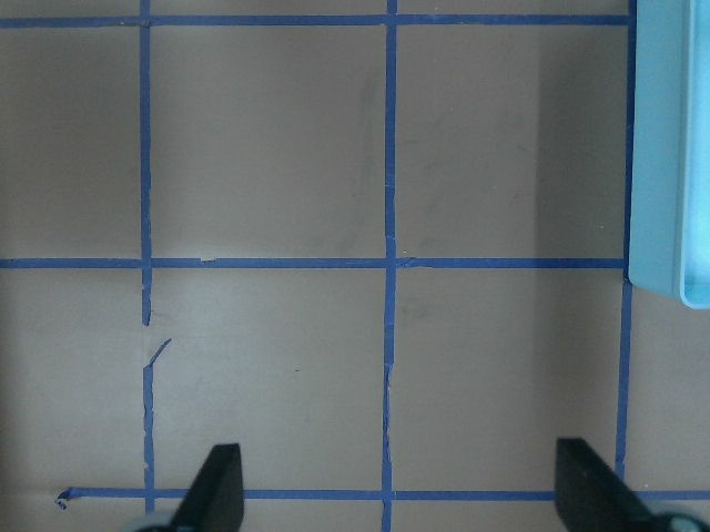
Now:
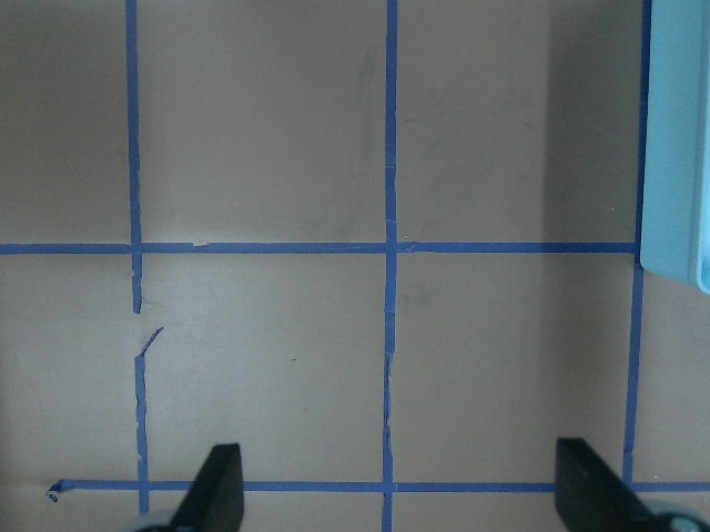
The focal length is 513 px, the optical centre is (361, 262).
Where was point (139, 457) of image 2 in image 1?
[146, 465]
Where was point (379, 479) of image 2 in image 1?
[379, 487]
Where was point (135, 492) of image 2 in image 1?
[142, 500]
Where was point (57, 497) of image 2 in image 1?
[65, 504]
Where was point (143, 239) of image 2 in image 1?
[153, 255]
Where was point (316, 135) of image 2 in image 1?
[319, 156]
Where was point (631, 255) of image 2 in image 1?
[620, 270]
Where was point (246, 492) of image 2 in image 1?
[248, 500]
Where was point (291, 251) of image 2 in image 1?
[294, 266]
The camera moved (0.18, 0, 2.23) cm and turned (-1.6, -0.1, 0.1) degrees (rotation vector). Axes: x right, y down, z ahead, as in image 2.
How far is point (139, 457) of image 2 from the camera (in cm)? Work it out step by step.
In image 1: (146, 465)
Lens distortion: small
Corrected for the turn = (146, 465) rotated by (1.6, 0.1, -0.1) degrees = (150, 449)
Shift in x = 150 - 139 = 11 px
Pixels from centre = 150 - 361 = -211 px
Depth = (focal length * move right - pixels from centre * move ahead) / shift = (513 * 0.18 - (-211) * 2.23) / 11 = (92.34 - (-470.53)) / 11 = 562.87 / 11 = 51.2 cm
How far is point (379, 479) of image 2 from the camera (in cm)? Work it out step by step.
In image 1: (379, 487)
Lens distortion: small
Corrected for the turn = (379, 487) rotated by (1.6, 0.1, -0.1) degrees = (380, 470)
Shift in y = 470 - 479 = -9 px, too small to triangulate
Depth ~ 51.7 cm
